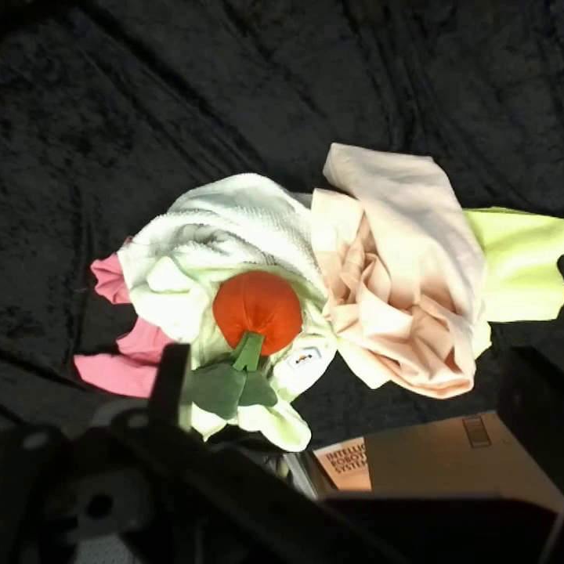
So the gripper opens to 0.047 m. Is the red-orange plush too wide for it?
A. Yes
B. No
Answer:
A. Yes
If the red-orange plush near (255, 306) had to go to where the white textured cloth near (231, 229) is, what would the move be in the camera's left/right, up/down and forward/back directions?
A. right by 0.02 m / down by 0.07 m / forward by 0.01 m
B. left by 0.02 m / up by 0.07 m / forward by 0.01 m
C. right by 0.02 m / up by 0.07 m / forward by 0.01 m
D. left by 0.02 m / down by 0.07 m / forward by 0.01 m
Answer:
B. left by 0.02 m / up by 0.07 m / forward by 0.01 m
